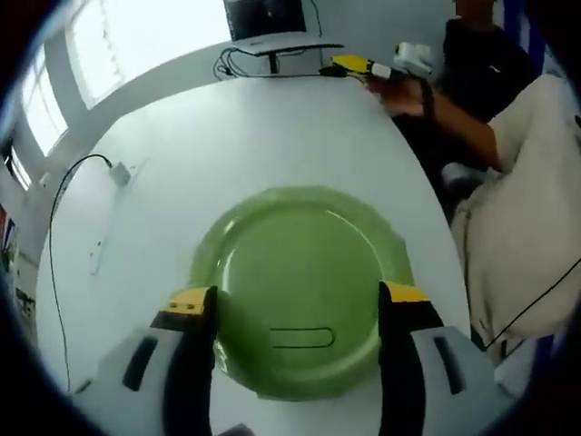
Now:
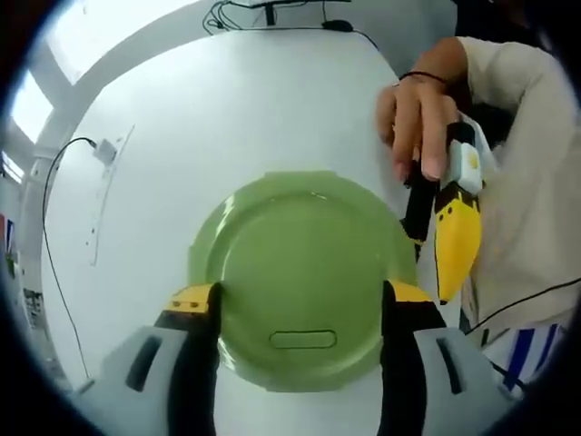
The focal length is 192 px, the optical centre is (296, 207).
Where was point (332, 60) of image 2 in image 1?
[328, 100]
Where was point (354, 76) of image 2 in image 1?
[347, 112]
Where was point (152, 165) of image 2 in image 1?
[166, 187]
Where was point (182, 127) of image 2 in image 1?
[194, 156]
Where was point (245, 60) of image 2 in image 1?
[251, 102]
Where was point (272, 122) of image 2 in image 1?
[276, 152]
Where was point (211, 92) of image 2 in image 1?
[221, 128]
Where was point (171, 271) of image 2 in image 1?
[174, 279]
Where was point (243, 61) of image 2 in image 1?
[250, 103]
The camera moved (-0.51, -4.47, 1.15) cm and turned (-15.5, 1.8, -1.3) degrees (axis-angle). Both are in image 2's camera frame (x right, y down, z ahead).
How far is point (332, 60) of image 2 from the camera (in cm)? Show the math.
Match in image 1: (328, 100)
Lens distortion: too large to triangulate
Depth by eye ≈ 31.2 cm
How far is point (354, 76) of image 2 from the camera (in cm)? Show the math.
Match in image 1: (347, 112)
Lens distortion: too large to triangulate
Depth by eye ≈ 29.0 cm
